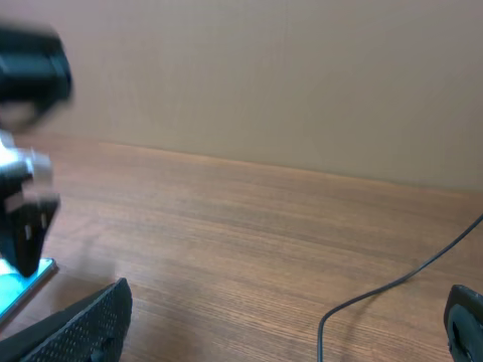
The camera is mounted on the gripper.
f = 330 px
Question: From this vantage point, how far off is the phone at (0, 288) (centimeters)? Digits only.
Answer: 32.3

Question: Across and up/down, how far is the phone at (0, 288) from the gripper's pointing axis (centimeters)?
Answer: 28.9 to the left and 16.2 down

